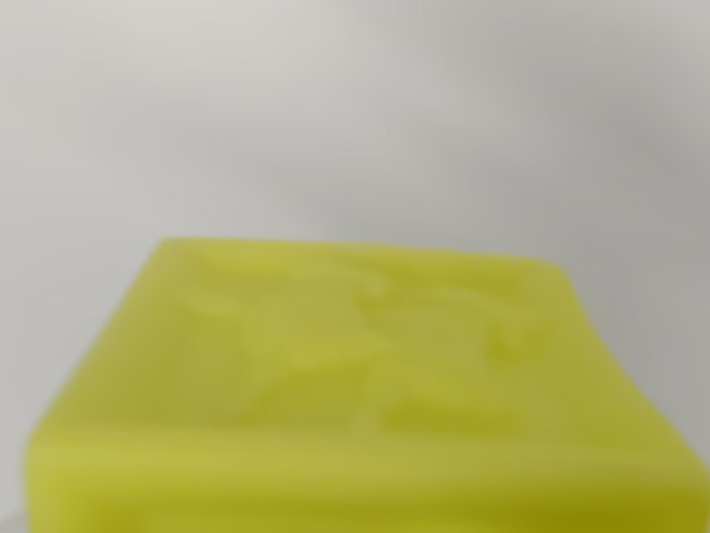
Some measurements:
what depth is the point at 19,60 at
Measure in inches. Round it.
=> Around 12 inches.
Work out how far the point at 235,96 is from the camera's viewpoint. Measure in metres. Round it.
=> It's 0.31 metres away.
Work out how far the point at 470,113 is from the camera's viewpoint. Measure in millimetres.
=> Maybe 313 millimetres.
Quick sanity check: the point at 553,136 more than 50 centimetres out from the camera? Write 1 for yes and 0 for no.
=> 0
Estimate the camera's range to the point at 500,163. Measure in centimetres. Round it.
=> Approximately 32 centimetres.
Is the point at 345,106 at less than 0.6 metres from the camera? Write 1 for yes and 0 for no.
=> 1
